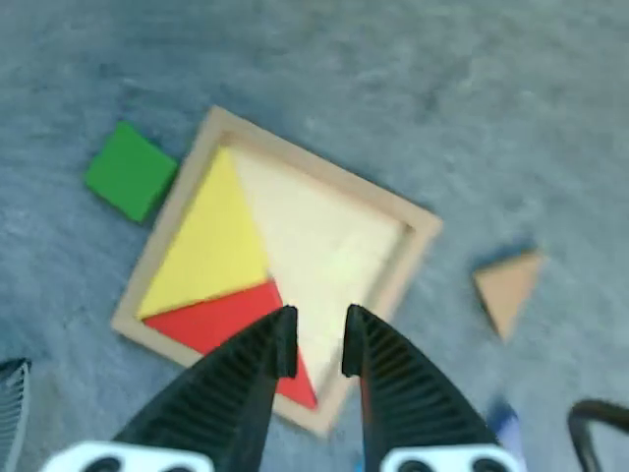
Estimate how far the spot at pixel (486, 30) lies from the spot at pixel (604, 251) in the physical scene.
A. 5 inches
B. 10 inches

A. 5 inches

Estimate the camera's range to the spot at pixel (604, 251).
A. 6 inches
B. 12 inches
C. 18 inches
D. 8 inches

D. 8 inches

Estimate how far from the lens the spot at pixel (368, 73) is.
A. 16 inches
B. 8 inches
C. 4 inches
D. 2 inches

B. 8 inches

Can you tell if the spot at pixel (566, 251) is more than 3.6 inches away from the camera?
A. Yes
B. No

A. Yes

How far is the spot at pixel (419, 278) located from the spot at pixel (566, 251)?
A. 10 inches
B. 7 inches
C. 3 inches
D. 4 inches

C. 3 inches

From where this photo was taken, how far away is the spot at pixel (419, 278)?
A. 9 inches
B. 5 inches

A. 9 inches

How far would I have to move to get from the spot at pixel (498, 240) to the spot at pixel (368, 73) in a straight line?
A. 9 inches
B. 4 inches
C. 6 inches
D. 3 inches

B. 4 inches

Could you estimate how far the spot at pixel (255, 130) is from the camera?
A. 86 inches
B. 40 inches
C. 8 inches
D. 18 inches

C. 8 inches

